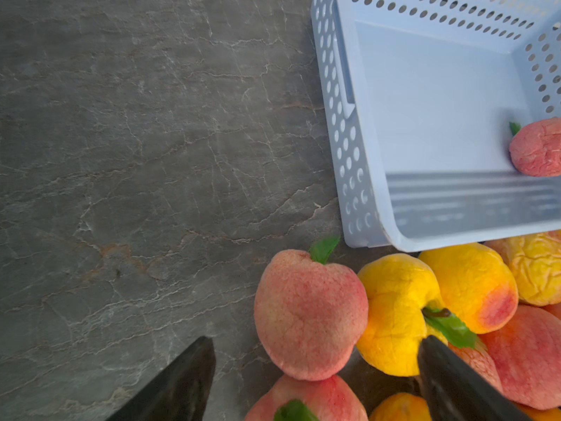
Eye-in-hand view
The fuzzy pink peach at pixel (311, 304) is located three centimetres from the end effector's fingertips.
The fingertips would draw even with the leaf at pixel (320, 258) after a forward move of six centimetres.
The straight-line distance between the gripper tips and the basket at pixel (433, 71) is thirty-two centimetres.
